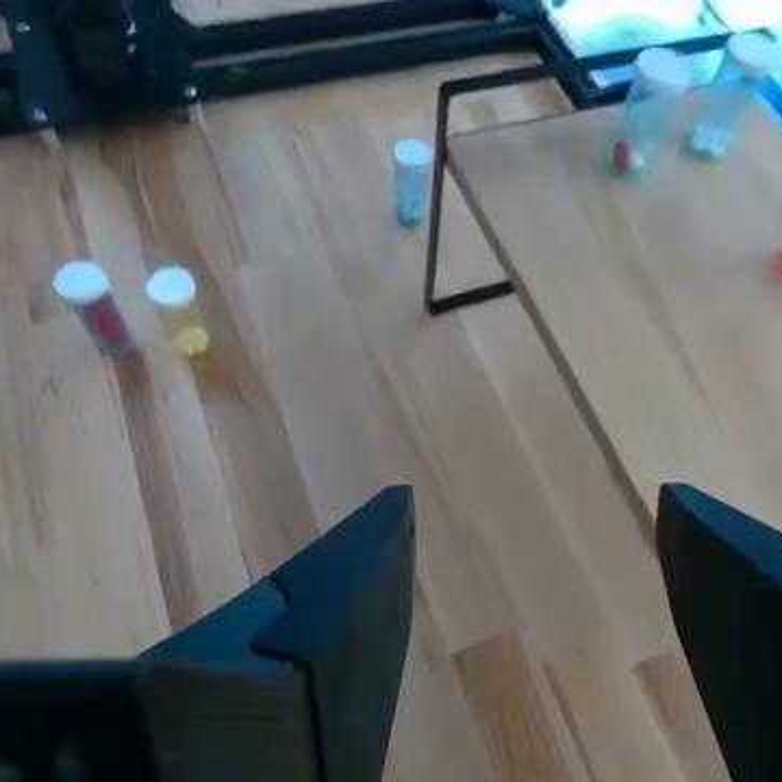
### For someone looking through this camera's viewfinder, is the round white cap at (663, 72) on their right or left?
right

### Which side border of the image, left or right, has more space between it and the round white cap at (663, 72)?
left

